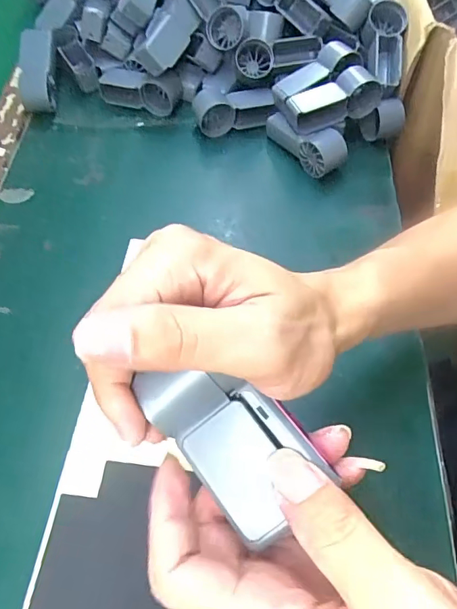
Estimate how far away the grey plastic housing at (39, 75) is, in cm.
51.4
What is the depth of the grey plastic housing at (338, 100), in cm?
46.7
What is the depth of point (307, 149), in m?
0.460
